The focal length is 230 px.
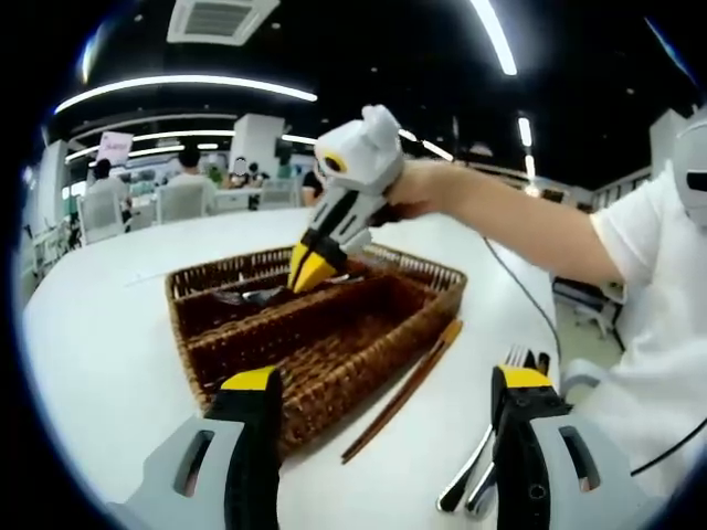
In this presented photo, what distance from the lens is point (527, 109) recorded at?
238.2 centimetres

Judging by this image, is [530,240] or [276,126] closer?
[530,240]

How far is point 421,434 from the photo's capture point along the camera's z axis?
5.52 inches

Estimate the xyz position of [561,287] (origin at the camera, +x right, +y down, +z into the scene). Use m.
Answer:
(2.377, 0.200, 2.285)

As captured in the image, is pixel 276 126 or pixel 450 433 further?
pixel 276 126

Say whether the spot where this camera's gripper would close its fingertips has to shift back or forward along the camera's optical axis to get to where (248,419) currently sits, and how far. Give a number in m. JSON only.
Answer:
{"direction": "back", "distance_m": 0.060}

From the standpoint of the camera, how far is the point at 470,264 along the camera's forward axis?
555 millimetres

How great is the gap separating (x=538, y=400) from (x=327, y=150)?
0.24 meters

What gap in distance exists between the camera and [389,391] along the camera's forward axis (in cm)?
18.0

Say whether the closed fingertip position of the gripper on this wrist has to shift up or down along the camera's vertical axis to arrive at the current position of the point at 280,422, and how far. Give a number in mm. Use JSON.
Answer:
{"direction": "down", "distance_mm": 20}

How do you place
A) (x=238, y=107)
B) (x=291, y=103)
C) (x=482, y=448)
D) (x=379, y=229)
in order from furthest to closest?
(x=291, y=103) > (x=238, y=107) > (x=379, y=229) > (x=482, y=448)

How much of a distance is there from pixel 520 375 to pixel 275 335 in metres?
0.19

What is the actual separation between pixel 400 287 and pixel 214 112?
474.5cm

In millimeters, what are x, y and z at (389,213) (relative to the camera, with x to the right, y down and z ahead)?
(15, -65, 254)

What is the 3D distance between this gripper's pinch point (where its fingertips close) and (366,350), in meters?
0.03

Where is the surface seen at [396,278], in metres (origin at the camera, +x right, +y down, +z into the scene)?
(0.026, 0.009, 0.298)

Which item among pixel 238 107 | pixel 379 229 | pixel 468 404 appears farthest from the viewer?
pixel 238 107

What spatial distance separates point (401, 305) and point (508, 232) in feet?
0.54

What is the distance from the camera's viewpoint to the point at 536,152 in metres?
3.19

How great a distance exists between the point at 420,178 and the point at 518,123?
4.27 m

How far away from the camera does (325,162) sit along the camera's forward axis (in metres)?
0.21

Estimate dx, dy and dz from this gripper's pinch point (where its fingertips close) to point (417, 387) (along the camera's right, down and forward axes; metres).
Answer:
(0.039, 0.051, 0.063)

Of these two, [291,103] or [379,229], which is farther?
[291,103]

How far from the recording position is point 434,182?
23.5 cm

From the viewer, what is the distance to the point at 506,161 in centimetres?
356.0

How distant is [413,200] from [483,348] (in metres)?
0.19

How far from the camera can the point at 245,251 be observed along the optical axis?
0.45 m
